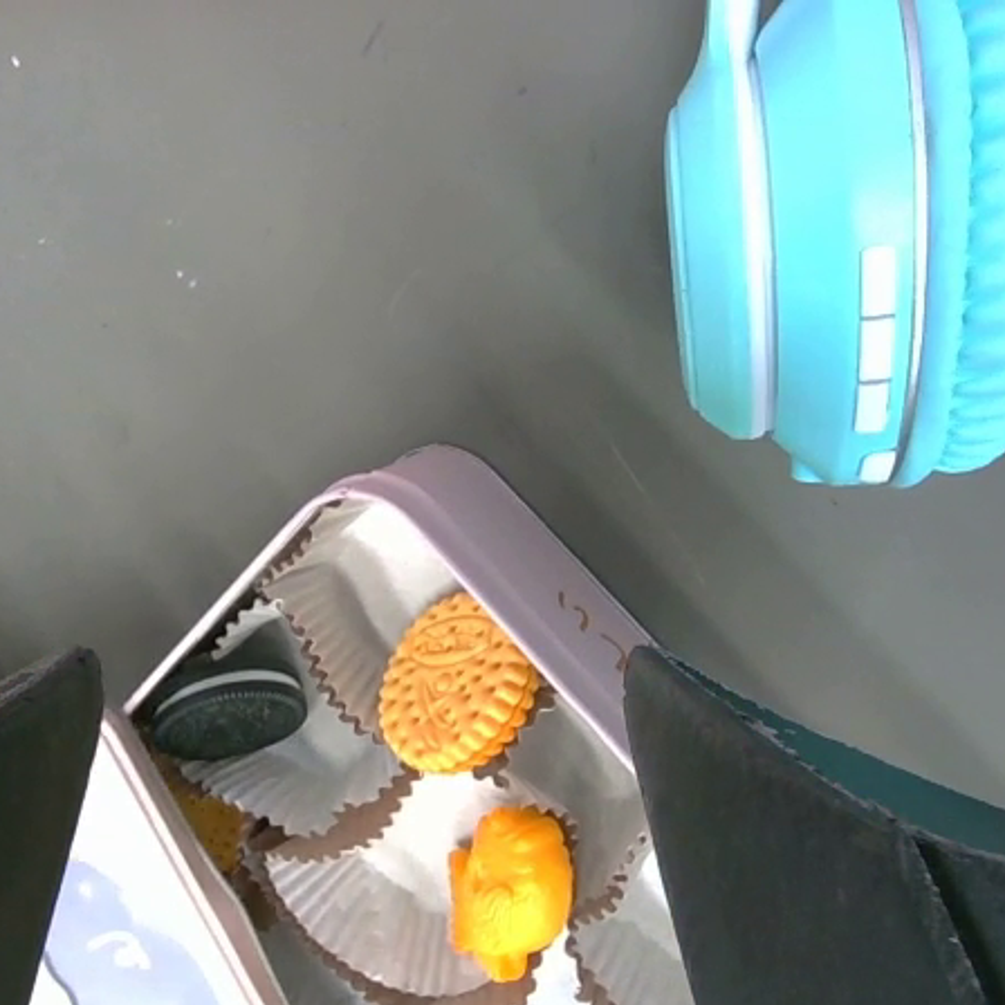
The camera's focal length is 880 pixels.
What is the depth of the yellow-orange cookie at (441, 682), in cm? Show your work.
True size ≈ 4.0 cm
Opposite edges: (403, 640), (502, 750)
Size in pixels = √((502 - 403)² + (750 - 640)²) = 148 px
Distance = focal length · true size / size in pixels = 880 · 4.0 / 148 = 23.8 cm
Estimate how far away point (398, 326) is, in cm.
23.8
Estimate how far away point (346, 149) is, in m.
0.231
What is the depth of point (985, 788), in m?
0.208
